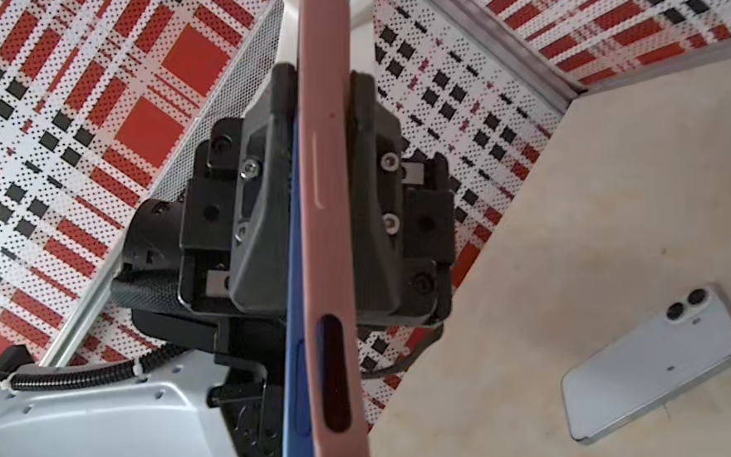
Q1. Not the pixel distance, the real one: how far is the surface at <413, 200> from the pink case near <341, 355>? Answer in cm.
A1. 11.8 cm

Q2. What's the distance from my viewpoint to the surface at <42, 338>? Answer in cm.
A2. 72.3 cm

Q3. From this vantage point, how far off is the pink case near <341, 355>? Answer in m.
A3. 0.098 m

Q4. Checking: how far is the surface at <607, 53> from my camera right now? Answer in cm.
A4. 80.1 cm

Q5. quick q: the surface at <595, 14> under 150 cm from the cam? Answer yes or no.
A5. yes

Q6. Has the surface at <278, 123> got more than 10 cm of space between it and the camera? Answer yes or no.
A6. yes

